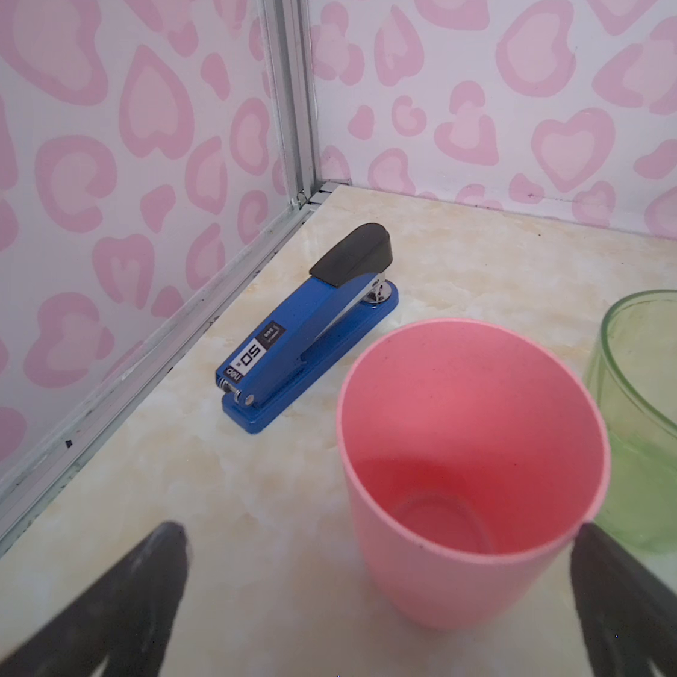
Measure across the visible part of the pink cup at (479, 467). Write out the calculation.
Physical size ≈ 7.5 cm
Edge pixels: (348, 492), (608, 443)
Size in the image = √((608 − 348)² + (492 − 443)²) = 265 px
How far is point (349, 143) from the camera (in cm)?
47.9
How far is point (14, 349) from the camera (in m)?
0.256
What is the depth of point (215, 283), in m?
0.404
